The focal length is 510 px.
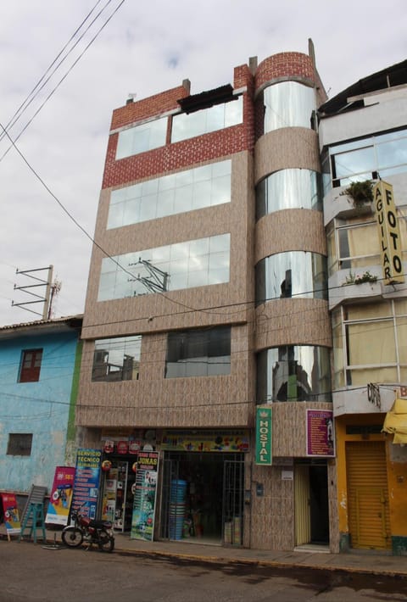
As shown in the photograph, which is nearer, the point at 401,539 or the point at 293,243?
the point at 401,539

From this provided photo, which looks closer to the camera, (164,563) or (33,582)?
(33,582)

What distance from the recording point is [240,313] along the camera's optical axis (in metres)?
17.6

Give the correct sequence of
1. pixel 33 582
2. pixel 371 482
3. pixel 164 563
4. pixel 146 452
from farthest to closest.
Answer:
pixel 146 452, pixel 371 482, pixel 164 563, pixel 33 582

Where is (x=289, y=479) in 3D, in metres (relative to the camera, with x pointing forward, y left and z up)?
(15.94, -2.72, -5.63)

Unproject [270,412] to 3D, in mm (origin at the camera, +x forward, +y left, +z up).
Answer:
(16094, -2121, -3553)

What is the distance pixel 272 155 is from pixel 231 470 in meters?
11.5

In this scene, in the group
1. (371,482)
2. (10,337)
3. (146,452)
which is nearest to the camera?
(371,482)

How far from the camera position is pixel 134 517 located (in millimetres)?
17594

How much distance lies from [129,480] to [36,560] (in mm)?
6804

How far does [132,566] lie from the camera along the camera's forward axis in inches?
475

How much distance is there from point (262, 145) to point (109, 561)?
49.8 feet

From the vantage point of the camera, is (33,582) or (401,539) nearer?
(33,582)

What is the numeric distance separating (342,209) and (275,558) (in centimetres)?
1110

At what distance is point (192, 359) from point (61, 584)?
9.51 m

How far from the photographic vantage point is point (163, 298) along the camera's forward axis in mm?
19469

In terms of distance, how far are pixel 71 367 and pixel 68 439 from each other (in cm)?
301

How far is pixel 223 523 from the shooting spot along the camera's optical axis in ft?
54.6

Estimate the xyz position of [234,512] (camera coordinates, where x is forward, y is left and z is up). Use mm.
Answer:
(16500, -1011, -6912)

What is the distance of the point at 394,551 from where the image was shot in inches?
558

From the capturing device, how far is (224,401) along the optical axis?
16.9 m

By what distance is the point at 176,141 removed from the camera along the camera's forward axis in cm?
2205

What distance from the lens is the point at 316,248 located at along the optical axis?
17.8 meters
